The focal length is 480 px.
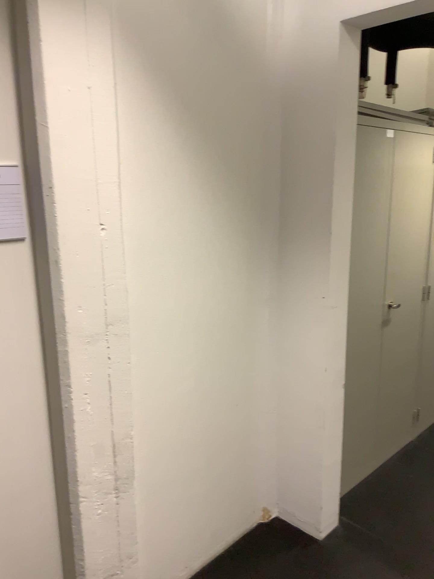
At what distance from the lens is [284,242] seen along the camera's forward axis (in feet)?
6.82

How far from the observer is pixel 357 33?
186 cm

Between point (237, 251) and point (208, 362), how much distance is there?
1.55 ft

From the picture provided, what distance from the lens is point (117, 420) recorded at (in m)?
1.65

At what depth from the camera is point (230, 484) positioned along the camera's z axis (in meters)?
2.19

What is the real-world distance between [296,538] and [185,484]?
67cm

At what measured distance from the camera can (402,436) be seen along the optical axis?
119 inches

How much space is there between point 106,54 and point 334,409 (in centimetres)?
166

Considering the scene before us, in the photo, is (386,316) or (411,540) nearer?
(411,540)

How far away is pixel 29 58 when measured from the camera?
1299 mm

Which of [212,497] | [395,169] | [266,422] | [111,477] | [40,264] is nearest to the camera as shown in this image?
[40,264]

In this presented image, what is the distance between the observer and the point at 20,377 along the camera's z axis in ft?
4.90

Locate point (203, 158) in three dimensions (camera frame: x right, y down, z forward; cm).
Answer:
(-5, -46, 179)

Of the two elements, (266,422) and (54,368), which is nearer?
(54,368)

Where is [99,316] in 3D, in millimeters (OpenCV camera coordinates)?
(-374, 107, 1540)

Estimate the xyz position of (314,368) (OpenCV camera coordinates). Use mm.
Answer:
(432, 376, 2117)

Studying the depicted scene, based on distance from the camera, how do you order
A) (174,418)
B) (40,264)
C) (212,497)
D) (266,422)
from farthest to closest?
(266,422)
(212,497)
(174,418)
(40,264)

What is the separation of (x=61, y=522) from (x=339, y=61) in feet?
6.38

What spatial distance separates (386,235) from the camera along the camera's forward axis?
8.20 ft

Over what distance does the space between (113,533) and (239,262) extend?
1125 millimetres

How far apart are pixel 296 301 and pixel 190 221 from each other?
62 centimetres

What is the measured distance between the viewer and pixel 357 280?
2.37 metres
